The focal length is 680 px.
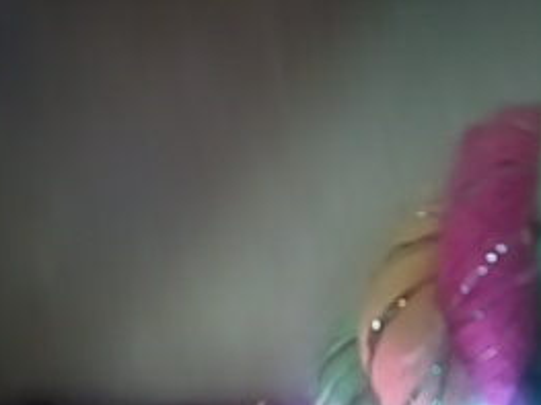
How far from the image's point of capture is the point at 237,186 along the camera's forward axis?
0.240ft

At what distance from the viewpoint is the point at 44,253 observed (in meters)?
0.08

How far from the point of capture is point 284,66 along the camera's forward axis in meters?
0.07

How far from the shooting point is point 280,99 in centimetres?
7.4

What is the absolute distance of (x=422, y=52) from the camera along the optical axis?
2.80 inches

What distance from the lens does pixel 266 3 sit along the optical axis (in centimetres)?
7.6
